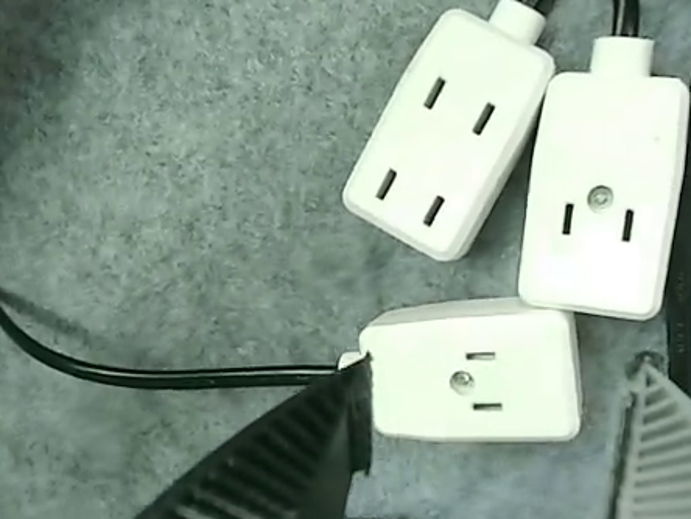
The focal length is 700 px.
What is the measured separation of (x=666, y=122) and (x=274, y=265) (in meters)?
0.103

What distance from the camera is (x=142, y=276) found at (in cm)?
20.4

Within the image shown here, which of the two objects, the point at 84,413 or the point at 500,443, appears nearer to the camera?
the point at 500,443

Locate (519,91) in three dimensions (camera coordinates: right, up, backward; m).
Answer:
(0.035, 0.034, -0.141)

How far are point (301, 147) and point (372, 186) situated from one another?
3.6 centimetres

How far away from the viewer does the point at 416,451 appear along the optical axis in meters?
0.183

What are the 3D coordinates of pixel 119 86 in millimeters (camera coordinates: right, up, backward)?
(-61, 47, -196)

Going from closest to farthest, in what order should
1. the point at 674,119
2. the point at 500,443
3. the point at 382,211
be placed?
the point at 674,119, the point at 382,211, the point at 500,443

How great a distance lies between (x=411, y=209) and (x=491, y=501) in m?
0.082

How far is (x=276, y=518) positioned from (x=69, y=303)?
0.145m

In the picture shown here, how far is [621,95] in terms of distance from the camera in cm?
13.4

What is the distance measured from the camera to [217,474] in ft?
0.321

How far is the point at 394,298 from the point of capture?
178mm

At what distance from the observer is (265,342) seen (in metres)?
0.194

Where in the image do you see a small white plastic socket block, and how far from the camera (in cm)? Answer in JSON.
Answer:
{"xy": [478, 390], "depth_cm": 15.4}

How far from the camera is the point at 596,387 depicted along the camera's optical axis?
16.4 cm

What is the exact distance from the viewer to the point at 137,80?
0.194 meters

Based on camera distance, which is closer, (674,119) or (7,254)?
(674,119)
